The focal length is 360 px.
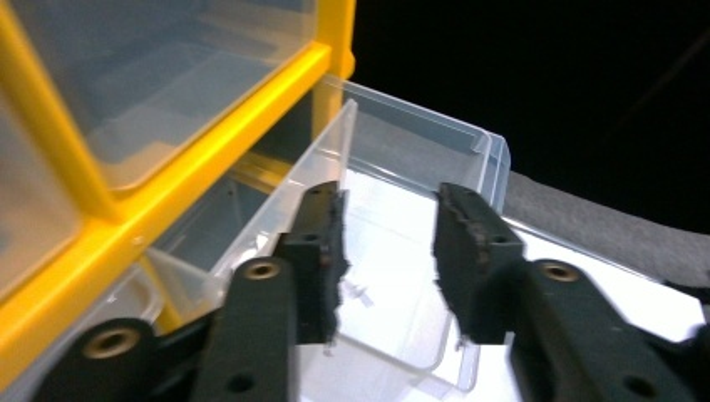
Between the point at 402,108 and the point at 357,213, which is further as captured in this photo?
the point at 357,213

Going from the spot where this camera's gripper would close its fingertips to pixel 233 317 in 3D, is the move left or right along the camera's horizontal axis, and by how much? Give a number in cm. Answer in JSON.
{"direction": "left", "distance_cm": 3.0}

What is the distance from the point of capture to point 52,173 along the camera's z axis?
0.251 ft

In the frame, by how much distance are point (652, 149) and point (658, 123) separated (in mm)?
91

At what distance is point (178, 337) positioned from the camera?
0.210 ft

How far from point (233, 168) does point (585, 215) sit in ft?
4.50

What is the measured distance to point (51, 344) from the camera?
3.22 inches

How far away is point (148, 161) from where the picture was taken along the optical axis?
0.10m

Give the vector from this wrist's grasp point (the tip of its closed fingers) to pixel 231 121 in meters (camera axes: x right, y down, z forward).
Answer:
(-0.052, -0.029, 0.013)

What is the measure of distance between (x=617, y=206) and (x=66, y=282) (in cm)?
144.5

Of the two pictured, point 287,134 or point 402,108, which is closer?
point 402,108

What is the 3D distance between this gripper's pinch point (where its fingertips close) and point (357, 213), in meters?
0.27

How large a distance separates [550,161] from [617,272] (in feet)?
2.88

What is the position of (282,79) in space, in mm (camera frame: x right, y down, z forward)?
(-29, -49, 146)

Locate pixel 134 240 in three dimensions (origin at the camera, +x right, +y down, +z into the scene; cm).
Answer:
(-5.8, 1.0, 9.5)

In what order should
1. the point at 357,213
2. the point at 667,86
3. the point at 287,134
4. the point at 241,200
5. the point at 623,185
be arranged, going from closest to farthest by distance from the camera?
1. the point at 287,134
2. the point at 241,200
3. the point at 357,213
4. the point at 667,86
5. the point at 623,185

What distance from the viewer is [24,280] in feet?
0.26

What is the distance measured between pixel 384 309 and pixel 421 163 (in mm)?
168

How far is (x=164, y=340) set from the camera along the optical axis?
0.06 meters

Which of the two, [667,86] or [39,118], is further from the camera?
[667,86]

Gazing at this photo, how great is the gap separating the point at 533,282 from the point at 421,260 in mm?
288

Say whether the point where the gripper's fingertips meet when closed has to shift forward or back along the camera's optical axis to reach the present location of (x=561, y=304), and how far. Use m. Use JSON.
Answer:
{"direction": "back", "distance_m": 0.048}

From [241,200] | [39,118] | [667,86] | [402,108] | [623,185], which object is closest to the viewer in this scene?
[39,118]

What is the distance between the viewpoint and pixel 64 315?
83mm

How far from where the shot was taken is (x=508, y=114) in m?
1.09

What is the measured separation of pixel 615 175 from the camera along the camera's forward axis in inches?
43.58

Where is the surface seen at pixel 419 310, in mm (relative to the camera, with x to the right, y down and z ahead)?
(56, 96, 319)
